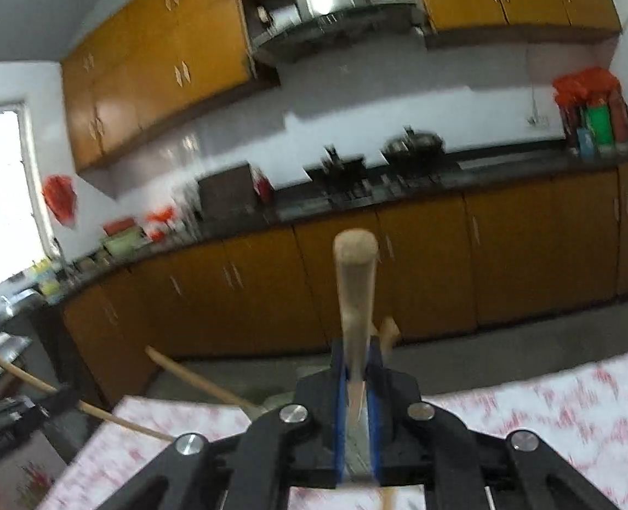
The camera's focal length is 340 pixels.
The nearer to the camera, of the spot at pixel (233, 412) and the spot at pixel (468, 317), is the spot at pixel (233, 412).
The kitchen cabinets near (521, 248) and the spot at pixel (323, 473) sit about 1.54m from each other.
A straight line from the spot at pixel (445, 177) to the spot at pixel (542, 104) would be 0.89m long.
